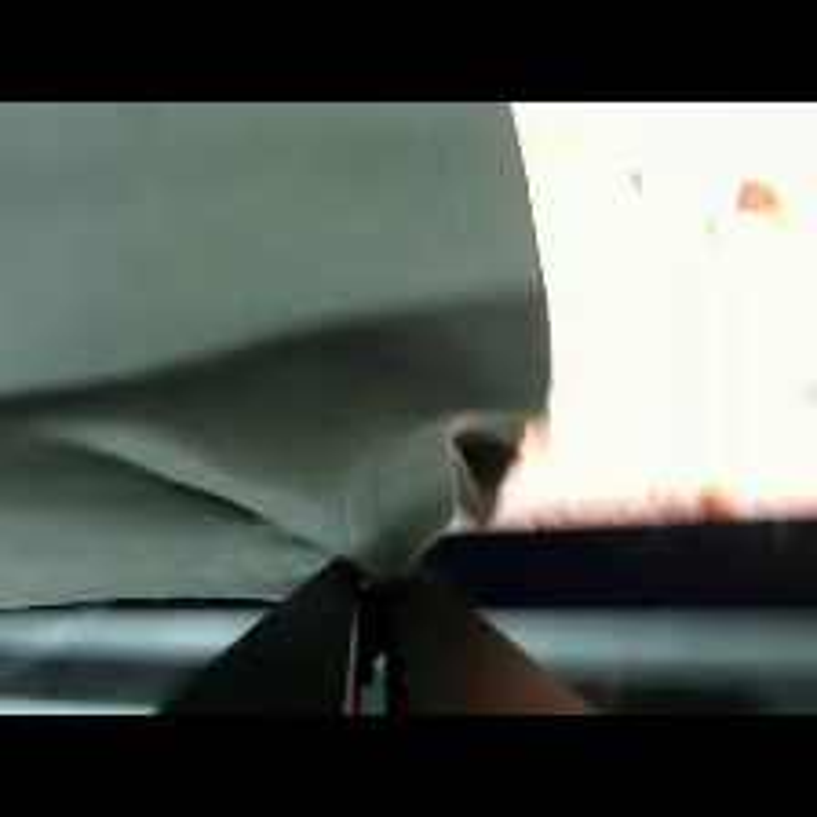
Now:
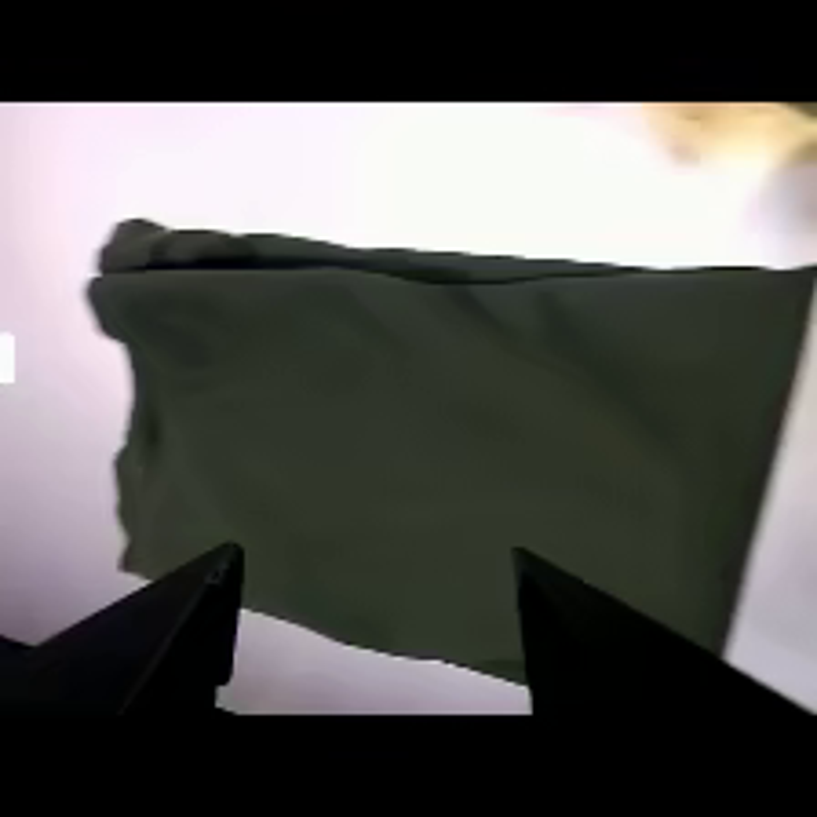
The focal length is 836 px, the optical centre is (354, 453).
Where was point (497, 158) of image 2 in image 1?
out of view
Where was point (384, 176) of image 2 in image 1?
out of view
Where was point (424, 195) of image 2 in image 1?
out of view
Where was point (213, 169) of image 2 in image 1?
out of view
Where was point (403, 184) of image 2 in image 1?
out of view
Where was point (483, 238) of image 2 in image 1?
out of view
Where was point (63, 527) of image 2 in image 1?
out of view
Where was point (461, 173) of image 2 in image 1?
out of view
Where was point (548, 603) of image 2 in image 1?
on the gripper
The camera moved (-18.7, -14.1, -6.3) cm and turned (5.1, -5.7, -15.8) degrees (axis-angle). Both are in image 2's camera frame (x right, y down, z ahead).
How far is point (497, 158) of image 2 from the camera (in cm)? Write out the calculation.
Match in image 1: out of view, so can't triangulate
Estimated depth ≈ 34.8 cm
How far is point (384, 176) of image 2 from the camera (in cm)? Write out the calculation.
Match in image 1: out of view, so can't triangulate
Estimated depth ≈ 37.5 cm
